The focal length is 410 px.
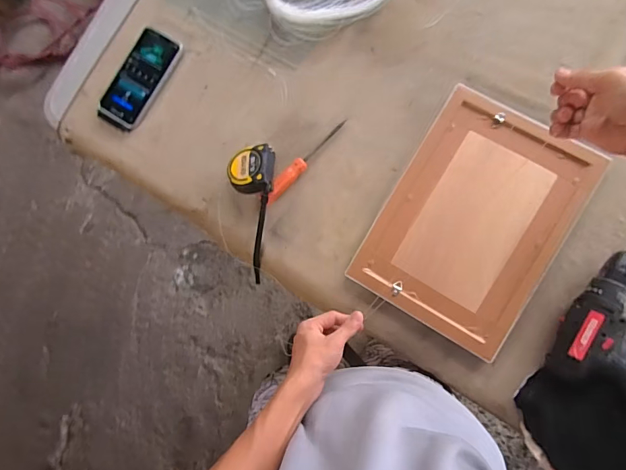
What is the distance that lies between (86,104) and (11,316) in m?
1.264

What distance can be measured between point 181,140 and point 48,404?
1441mm

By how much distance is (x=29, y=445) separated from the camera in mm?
1571

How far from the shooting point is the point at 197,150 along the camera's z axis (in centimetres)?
64.7

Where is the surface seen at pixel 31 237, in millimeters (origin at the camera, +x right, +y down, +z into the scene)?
(-1082, 9, 1549)

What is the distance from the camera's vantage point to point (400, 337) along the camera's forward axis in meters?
0.589

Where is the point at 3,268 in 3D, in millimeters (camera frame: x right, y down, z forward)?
(-1191, 131, 1542)

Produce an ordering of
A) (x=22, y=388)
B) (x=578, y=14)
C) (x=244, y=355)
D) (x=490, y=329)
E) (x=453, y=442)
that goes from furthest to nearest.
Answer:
(x=22, y=388) → (x=244, y=355) → (x=578, y=14) → (x=490, y=329) → (x=453, y=442)

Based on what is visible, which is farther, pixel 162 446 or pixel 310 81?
pixel 162 446

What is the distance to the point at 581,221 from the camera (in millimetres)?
561

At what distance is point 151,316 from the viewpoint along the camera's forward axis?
1.449 m

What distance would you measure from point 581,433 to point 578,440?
0.39 inches

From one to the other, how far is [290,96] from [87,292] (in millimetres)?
1261

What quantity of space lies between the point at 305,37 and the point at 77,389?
1480 mm

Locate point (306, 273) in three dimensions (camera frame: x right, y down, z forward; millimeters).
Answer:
(-9, 58, 608)

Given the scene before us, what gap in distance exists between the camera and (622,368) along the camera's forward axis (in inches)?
19.33

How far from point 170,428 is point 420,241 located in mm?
1249

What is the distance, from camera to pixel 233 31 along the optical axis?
675 mm

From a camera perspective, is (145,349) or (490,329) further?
(145,349)

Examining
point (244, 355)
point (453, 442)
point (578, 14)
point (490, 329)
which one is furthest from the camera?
point (244, 355)

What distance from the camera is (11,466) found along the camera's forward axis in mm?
1570

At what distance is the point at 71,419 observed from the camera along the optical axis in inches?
57.47

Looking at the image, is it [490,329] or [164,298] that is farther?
[164,298]
